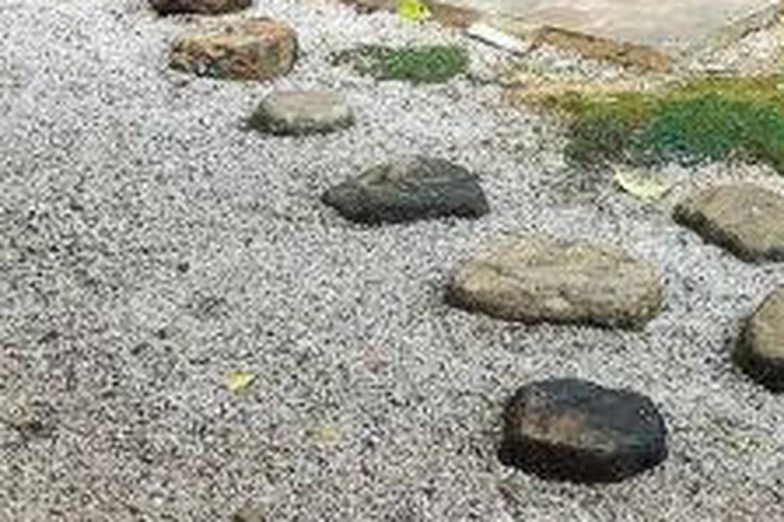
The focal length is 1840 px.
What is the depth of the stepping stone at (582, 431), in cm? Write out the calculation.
Opposite edges: (501, 421), (668, 444)
Physical size ≈ 39.2 cm
Size in the image = √((668 - 501)² + (444 - 421)²) = 169 px
Distance from the camera = focal length · physical size / size in the image = 1840 · 39.2 / 169 = 426.8 cm
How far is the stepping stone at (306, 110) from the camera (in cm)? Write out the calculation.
Opposite edges: (247, 116), (353, 111)
Physical size ≈ 36.0 cm
Size in the image = √((353 - 247)² + (116 - 111)²) = 106 px
Distance from the camera = focal length · physical size / size in the image = 1840 · 36.0 / 106 = 624.9 cm
